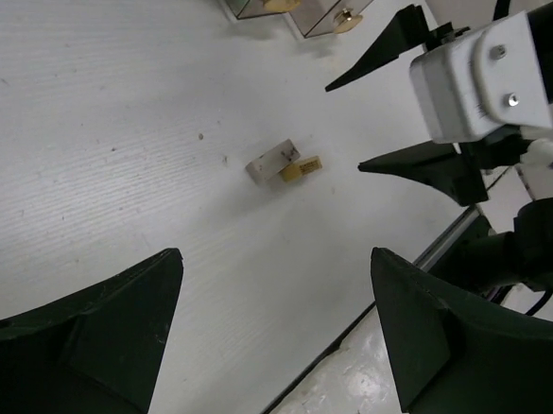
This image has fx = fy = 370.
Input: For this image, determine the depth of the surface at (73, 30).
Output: Approximately 27.4 centimeters.
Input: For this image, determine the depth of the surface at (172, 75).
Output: Approximately 31.1 centimeters.
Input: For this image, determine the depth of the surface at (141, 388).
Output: Approximately 10.9 centimeters.
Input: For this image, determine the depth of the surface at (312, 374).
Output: Approximately 29.7 centimeters.
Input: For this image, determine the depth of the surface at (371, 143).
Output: Approximately 44.2 centimeters.
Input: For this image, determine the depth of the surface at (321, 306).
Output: Approximately 32.4 centimeters.
